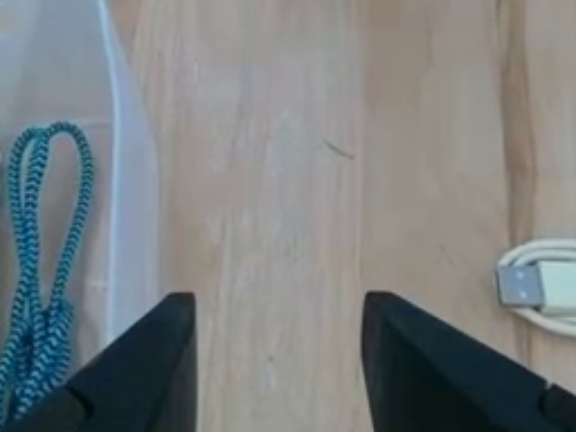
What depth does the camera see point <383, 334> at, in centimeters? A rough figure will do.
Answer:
10 centimeters.
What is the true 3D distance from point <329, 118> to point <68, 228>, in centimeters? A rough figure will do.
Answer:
10 centimeters.
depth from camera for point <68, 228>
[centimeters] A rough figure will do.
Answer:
26 centimeters.
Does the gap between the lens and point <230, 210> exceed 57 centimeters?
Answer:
No.
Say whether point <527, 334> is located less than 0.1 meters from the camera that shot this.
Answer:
No.
